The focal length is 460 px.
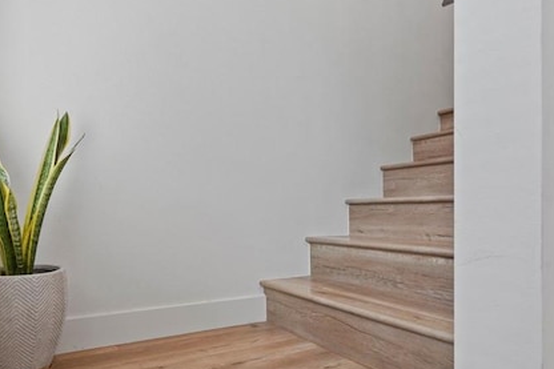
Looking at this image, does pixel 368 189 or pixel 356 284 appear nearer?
pixel 356 284

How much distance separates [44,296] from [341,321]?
86 centimetres

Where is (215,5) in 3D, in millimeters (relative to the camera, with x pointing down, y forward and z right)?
(-702, 1846, -245)

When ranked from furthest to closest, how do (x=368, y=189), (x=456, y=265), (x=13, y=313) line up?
(x=368, y=189)
(x=13, y=313)
(x=456, y=265)

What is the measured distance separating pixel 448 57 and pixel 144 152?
1.82 meters

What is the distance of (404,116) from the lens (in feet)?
7.93

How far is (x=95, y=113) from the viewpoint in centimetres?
160

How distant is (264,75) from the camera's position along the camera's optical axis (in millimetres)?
1962

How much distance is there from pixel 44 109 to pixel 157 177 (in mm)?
434

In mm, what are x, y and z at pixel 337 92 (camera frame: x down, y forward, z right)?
(-423, 2167, 279)

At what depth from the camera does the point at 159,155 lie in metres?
1.70

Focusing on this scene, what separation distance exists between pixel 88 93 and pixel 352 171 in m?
1.19

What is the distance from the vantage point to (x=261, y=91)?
1.95 m

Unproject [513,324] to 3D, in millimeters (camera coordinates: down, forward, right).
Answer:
(254, 842, 427)

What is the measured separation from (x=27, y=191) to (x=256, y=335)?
92cm

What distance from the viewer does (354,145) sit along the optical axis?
2.21m

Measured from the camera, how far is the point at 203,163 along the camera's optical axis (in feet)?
5.88

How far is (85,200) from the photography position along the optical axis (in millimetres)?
1560

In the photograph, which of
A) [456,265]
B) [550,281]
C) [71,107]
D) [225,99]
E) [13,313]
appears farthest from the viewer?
[225,99]

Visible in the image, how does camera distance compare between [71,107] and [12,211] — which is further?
[71,107]

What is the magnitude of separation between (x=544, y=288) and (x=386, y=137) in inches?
62.5

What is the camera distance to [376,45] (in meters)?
2.32

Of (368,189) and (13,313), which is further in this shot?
(368,189)
